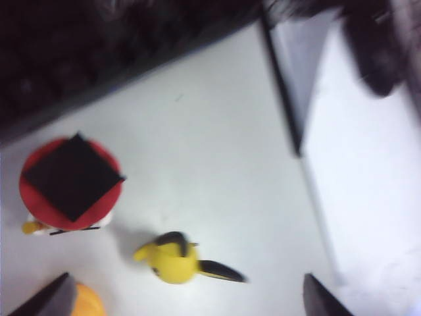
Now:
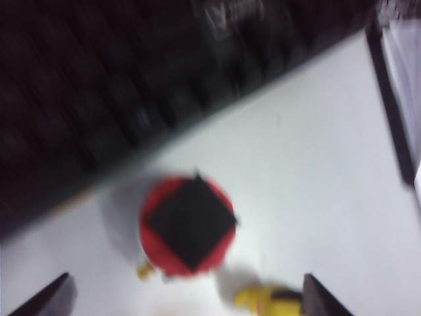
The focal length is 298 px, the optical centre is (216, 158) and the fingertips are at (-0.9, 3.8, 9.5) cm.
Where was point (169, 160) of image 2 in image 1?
[62, 130]
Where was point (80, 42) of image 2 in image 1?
out of view
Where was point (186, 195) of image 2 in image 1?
[65, 152]
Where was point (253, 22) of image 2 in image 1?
[141, 6]
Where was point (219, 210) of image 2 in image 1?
[101, 166]
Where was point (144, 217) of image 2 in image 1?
[22, 174]
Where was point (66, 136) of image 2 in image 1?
out of view
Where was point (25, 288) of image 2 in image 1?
out of view
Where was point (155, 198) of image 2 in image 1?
[35, 157]
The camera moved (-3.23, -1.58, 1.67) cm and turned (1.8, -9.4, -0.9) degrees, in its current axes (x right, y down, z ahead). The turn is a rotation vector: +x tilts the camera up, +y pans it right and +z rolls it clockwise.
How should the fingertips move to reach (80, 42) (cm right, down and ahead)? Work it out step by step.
In image 1: out of view, so can't triangulate
Estimated depth ≈ 15.0 cm
Right of the camera = (x - centre x) · depth / focal length = (80 - 216) · 15.0 / 298 = -6.8 cm
Down from the camera = (y - centre y) · depth / focal length = (42 - 158) · 15.0 / 298 = -5.8 cm
From the fingertips = (right, down, depth) - fingertips = (-6.8, -5.8, 15.0) - (-0.9, 3.8, 9.5) = (-5.9, -9.6, 5.5) cm
Between the fingers? no
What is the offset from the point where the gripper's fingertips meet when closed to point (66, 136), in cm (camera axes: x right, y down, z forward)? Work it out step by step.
In image 1: out of view, so can't triangulate
Estimated depth ≈ 14.4 cm
Right of the camera = (x - centre x) · depth / focal length = (66 - 216) · 14.4 / 298 = -7.2 cm
Down from the camera = (y - centre y) · depth / focal length = (136 - 158) · 14.4 / 298 = -1.1 cm
From the fingertips = (right, down, depth) - fingertips = (-7.2, -1.1, 14.4) - (-0.9, 3.8, 9.5) = (-6.3, -4.9, 4.9) cm
Between the fingers? no
